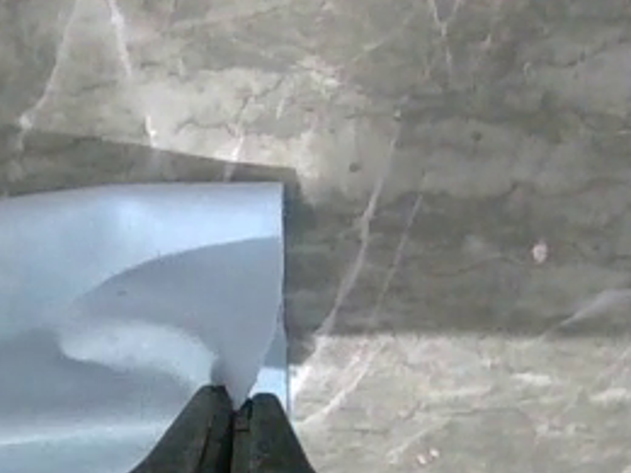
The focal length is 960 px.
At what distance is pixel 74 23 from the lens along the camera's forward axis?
0.490 ft

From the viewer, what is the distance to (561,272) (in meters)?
0.147

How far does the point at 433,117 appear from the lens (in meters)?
0.142

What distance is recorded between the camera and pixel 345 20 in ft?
0.455

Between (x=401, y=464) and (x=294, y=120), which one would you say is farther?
(x=401, y=464)

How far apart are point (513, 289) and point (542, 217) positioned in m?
0.013

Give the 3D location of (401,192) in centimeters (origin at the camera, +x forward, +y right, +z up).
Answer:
(14.8, 1.3, 0.7)

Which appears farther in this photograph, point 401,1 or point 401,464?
point 401,464

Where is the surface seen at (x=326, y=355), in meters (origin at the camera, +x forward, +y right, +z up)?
(0.165, 0.002, -0.021)

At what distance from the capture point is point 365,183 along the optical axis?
0.149 m

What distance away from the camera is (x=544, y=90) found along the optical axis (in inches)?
5.36

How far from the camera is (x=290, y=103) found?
14.6 cm

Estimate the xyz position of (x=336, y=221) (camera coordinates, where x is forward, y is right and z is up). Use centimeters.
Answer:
(15.3, 0.3, 0.2)

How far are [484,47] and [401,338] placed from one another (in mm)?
50

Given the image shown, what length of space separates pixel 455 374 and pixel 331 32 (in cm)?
6.0

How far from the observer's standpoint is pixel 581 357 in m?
0.153

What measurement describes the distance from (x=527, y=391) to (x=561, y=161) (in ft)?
0.133

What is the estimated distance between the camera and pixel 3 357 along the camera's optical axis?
0.522 ft

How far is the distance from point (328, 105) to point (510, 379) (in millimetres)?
54

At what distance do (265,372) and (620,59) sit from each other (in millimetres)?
73

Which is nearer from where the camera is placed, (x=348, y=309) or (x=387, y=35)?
(x=387, y=35)
